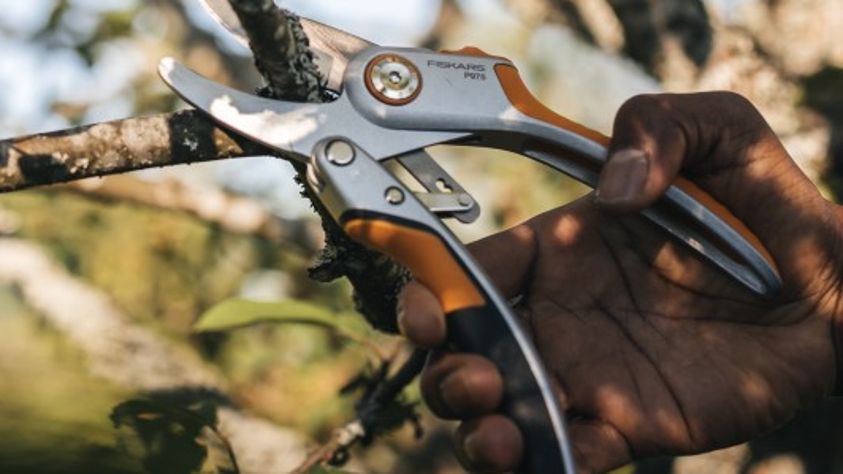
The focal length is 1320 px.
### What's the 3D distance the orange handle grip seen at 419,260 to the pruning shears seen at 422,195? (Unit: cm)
~2.8 cm.

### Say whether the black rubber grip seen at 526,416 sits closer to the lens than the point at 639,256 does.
Yes.

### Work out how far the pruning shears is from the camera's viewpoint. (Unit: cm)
~46.4 cm.

